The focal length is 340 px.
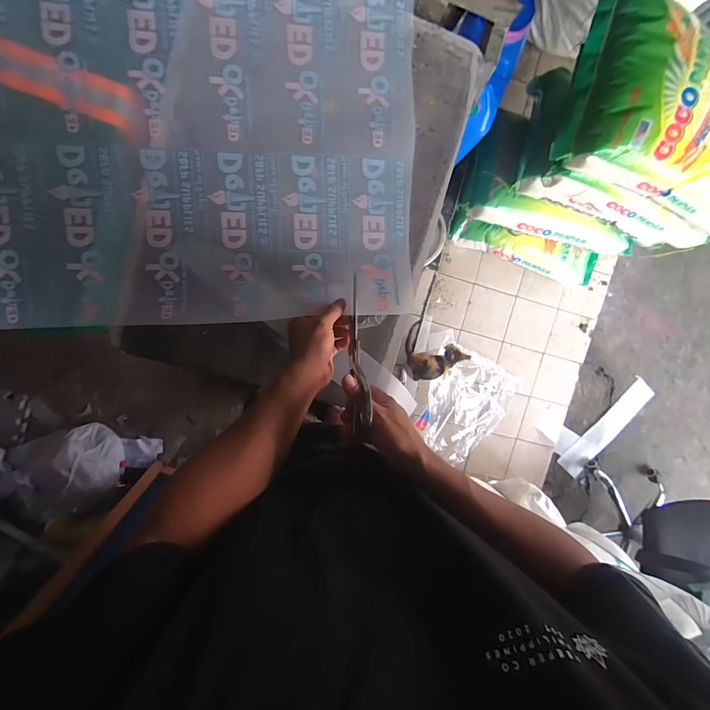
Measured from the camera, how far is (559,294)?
1.536m

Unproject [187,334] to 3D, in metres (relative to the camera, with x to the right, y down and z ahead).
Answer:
(-0.237, -0.028, 0.477)

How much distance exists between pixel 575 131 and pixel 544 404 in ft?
3.825

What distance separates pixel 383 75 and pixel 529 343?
137.1cm

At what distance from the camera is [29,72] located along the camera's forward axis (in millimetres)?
418

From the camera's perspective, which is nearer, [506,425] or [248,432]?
[248,432]

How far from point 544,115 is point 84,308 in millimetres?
1321

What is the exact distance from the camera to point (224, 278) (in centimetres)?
47.4

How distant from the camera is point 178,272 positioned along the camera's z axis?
473 mm

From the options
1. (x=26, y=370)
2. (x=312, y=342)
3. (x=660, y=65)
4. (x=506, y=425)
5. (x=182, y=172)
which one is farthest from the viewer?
(x=506, y=425)

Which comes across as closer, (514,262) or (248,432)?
(248,432)

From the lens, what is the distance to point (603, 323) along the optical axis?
1761 mm

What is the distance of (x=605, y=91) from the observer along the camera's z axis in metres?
0.775

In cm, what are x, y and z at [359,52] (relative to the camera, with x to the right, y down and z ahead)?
(0.7, -41.7, 46.5)

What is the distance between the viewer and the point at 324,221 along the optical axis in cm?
48.6

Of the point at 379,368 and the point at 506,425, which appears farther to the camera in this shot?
the point at 506,425

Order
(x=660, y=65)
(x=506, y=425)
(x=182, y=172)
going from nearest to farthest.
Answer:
(x=182, y=172)
(x=660, y=65)
(x=506, y=425)

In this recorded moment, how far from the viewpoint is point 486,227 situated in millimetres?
1298

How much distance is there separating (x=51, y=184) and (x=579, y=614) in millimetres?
752

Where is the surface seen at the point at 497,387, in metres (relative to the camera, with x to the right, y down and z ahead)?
(0.642, 0.145, 1.521)

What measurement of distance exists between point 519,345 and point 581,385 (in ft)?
1.764

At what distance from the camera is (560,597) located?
0.305m

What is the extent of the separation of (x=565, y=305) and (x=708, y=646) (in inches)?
48.16
